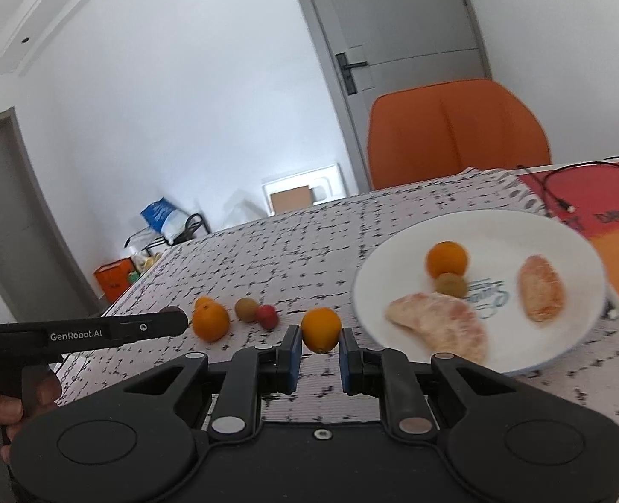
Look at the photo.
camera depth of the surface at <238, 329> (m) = 0.320
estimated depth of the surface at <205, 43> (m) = 1.491
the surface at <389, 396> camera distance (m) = 0.068
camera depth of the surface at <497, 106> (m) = 0.648
